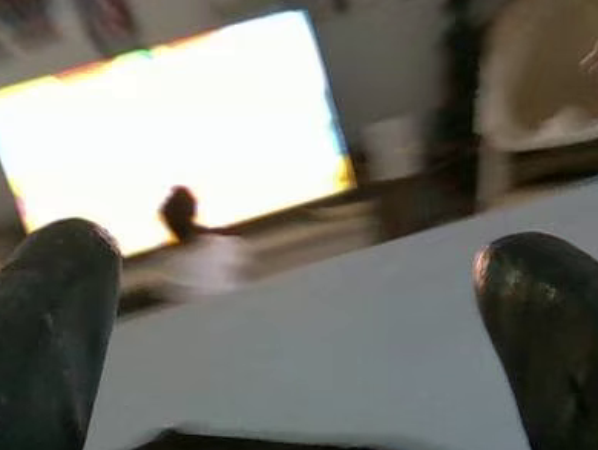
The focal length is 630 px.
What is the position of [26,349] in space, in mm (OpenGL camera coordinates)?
(-29, -13, -65)

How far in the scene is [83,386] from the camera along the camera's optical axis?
7.8cm

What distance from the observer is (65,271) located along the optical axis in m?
0.078

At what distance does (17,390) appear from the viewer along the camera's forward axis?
2.44 inches

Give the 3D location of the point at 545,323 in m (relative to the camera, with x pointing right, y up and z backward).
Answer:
(0.033, -0.013, -0.085)

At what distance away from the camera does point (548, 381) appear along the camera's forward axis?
85 mm

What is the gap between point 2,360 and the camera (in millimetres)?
62

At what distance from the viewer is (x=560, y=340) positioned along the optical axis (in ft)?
0.268

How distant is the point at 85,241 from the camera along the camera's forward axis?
87mm

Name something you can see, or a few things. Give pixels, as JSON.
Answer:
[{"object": "bright window", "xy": [167, 114]}]

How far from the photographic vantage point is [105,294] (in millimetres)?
87
